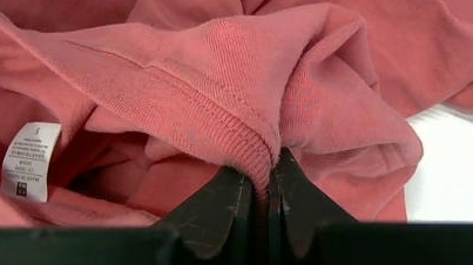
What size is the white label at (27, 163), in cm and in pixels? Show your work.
True size ≈ 3.1 cm
Edge pixels: (21, 198), (36, 122)
Apparent size = sqrt((36 - 21)^2 + (198 - 122)^2) = 77 px
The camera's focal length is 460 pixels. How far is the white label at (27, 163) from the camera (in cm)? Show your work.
Distance from the camera = focal length * true size / apparent size = 460 * 3.1 / 77 = 18.5 cm
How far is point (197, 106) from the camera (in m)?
0.12
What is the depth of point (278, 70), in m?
0.14
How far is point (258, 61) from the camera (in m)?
0.13
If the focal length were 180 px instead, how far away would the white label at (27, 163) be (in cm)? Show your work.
Distance from the camera = focal length * true size / apparent size = 180 * 3.1 / 77 = 7.2 cm
